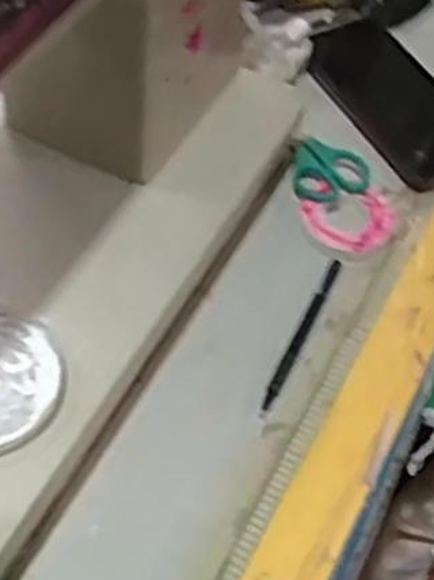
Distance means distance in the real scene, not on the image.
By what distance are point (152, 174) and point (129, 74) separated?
77mm

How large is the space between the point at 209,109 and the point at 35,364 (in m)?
0.218

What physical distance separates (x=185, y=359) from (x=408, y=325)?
0.144 metres

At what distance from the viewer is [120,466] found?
1.558ft

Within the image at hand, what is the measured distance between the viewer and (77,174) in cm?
55.4

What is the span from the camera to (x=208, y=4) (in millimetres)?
497

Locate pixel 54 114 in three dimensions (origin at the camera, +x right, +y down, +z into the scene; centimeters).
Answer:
(-9.7, -10.4, 50.8)

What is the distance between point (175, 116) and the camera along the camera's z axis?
0.522 meters

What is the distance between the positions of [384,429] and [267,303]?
0.105m

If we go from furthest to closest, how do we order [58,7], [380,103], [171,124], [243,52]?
[380,103] → [243,52] → [171,124] → [58,7]

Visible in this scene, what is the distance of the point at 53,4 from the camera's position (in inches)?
13.50

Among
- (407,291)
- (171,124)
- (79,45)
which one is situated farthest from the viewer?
(407,291)

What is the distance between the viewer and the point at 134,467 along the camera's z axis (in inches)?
18.83

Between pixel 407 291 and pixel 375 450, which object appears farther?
pixel 407 291

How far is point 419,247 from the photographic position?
0.594 metres

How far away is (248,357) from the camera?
52.7cm

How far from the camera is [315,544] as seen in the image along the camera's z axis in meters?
0.463

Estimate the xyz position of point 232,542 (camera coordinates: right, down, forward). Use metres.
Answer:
(0.008, 0.138, 0.460)

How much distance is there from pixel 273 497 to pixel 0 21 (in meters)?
0.295

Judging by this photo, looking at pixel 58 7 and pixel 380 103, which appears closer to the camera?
pixel 58 7

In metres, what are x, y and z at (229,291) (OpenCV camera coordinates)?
(0.007, 0.001, 0.550)

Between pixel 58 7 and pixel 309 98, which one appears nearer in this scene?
pixel 58 7

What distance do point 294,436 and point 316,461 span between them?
0.74 inches
